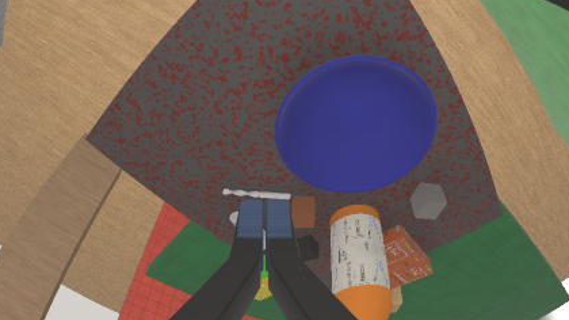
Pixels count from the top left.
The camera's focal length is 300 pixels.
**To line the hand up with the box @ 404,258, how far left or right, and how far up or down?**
Right 20.7cm, down 23.8cm.

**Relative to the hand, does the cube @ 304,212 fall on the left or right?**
Right.

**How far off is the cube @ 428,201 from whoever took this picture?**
30.1cm.

